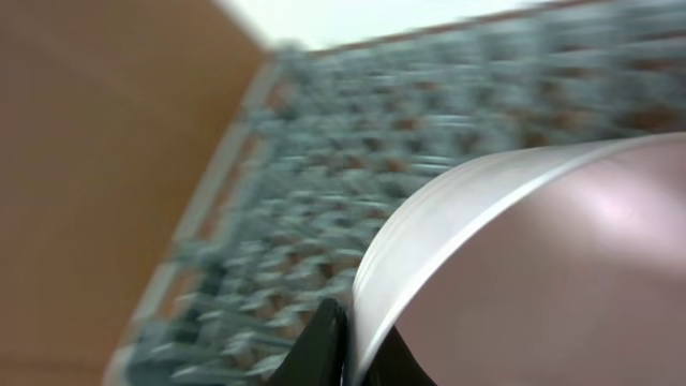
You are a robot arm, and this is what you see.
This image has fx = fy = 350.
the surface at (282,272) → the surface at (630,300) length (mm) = 342
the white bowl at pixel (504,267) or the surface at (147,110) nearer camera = white bowl at pixel (504,267)
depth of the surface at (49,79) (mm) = 442
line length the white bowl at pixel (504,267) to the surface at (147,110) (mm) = 568
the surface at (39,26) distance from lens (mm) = 428
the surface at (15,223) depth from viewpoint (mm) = 435
